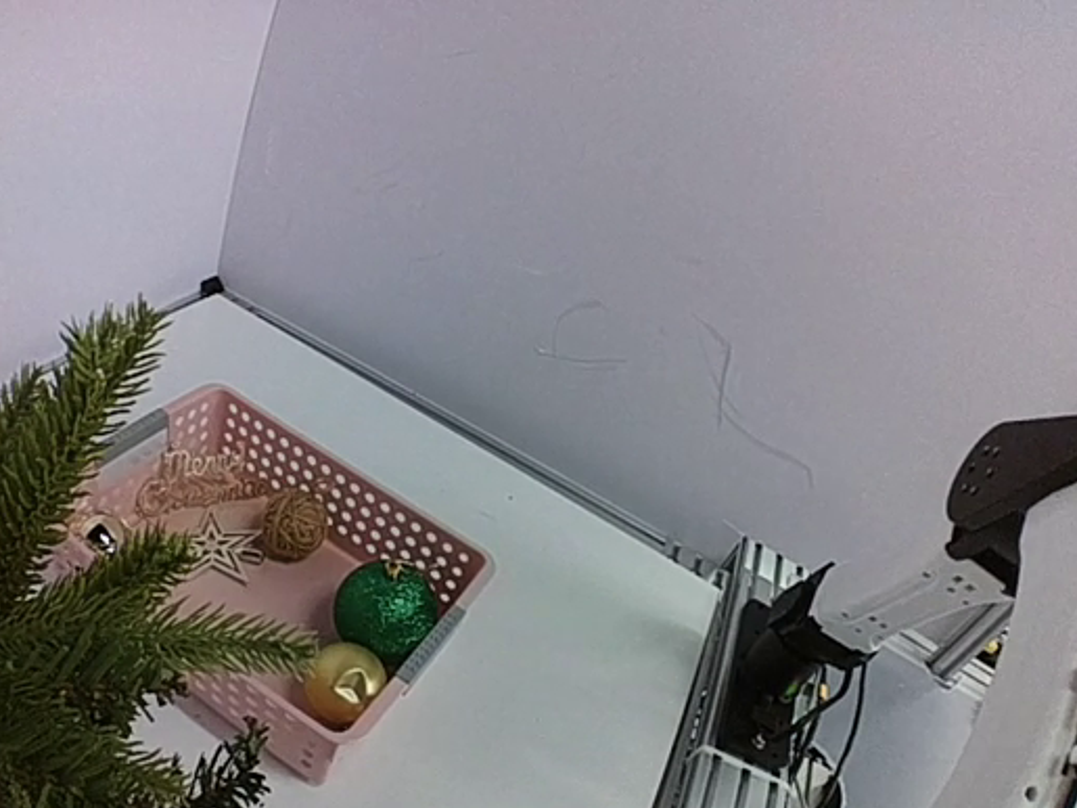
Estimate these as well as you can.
What's the actual width across the gold wicker ball seen at 295,515?
~5.1 centimetres
Checking: how far is the green ball seen at 385,606 from the tree seen at 28,804?
~37.8 centimetres
Need the farther of the gold wicker ball seen at 295,515 and the tree from the camera.
the gold wicker ball
